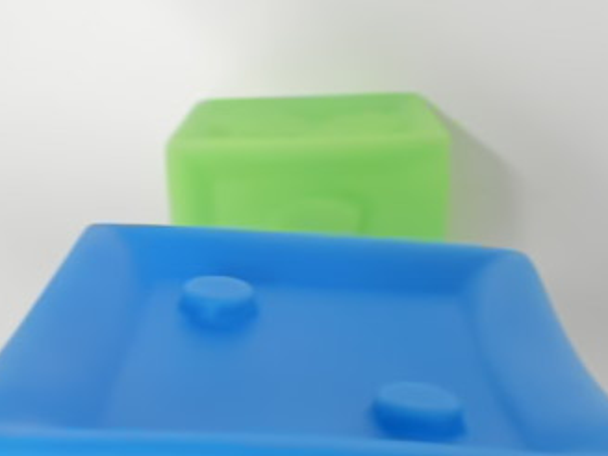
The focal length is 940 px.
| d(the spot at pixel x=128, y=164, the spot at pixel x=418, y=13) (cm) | 8 |
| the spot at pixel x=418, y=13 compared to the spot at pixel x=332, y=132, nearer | spot at pixel x=332, y=132 |
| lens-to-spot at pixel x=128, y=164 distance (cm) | 23 |
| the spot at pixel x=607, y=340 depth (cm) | 24 |
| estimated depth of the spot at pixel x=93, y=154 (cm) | 23 |
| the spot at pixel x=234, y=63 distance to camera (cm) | 22 |
